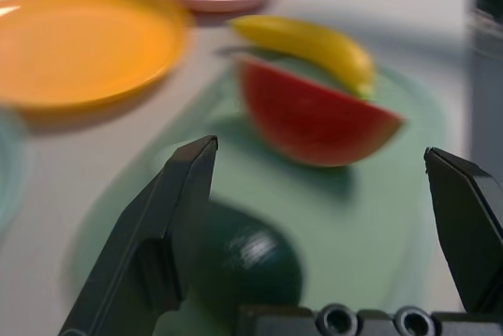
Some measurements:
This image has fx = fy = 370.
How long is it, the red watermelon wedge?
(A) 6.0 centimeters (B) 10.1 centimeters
B
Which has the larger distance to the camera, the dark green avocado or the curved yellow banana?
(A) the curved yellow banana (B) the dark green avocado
A
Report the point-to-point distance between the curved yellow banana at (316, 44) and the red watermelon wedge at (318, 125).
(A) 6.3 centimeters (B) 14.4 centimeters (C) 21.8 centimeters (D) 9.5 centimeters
B
